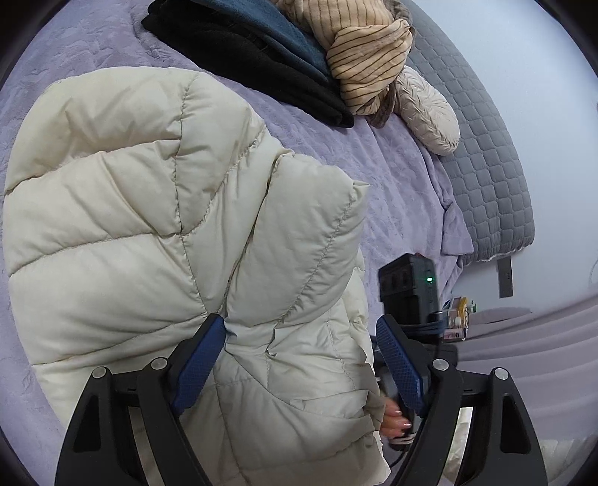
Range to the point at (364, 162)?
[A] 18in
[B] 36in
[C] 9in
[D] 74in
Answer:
[A]
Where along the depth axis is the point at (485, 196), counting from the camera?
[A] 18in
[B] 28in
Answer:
[B]
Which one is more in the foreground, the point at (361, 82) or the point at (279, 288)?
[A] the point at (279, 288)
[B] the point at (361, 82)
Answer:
[A]
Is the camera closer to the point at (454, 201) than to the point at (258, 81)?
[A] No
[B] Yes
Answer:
[A]
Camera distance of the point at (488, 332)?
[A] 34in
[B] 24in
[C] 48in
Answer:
[A]
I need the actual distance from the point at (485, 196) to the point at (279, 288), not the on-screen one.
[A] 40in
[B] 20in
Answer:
[A]
